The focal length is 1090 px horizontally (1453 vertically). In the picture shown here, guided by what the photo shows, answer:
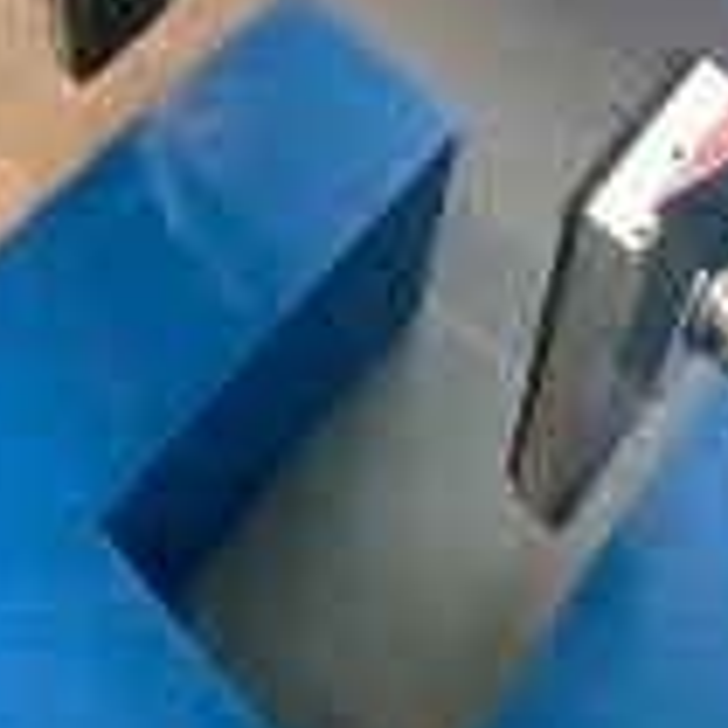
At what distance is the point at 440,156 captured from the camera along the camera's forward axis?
0.155 m

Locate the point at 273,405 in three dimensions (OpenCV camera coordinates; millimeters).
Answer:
(-12, 4, 145)

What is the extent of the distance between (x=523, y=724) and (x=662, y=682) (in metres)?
0.016

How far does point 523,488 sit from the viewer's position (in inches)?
5.33

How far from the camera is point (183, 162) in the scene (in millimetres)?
146

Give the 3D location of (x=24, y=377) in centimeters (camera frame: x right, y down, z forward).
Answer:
(-4.1, 0.1, 12.7)

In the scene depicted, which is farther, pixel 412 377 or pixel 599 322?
pixel 412 377

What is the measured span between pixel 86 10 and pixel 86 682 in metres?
0.076

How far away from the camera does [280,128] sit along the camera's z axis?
151mm

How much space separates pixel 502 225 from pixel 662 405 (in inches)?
1.32

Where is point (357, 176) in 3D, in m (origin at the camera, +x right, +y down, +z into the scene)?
(-0.001, -0.019, 0.149)

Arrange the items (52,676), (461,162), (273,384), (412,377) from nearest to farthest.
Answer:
(52,676)
(273,384)
(412,377)
(461,162)

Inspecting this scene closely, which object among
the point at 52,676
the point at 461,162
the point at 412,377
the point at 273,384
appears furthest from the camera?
the point at 461,162

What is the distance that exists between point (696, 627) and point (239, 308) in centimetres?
6.1

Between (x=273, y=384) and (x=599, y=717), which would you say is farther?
(x=273, y=384)

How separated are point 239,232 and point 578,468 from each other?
1.91 inches

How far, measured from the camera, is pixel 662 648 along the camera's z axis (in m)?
0.123

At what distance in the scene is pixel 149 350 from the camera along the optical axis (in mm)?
131

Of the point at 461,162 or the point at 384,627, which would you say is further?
the point at 461,162

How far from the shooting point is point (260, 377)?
0.453 feet

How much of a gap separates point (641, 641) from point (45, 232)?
0.268ft

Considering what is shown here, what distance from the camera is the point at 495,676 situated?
14.4cm

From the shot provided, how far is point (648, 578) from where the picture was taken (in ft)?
0.418
